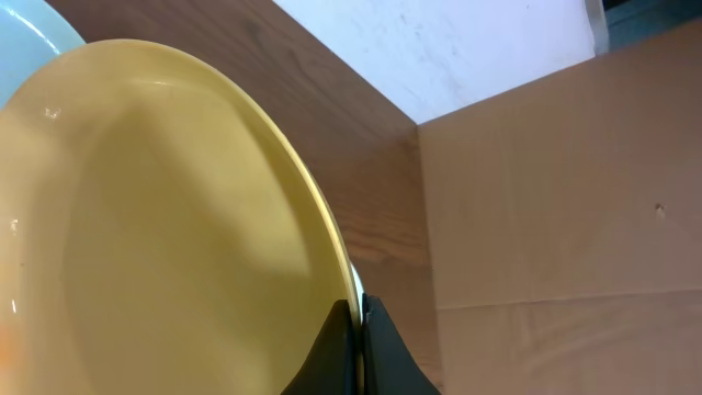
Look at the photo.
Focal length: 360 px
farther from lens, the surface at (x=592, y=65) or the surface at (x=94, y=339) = the surface at (x=592, y=65)
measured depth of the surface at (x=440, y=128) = 78.0 cm
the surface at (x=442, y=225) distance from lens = 71.2 cm
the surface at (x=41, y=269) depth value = 15.7 cm
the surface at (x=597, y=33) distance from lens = 60.0 cm
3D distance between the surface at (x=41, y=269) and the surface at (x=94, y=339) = 4.0 cm
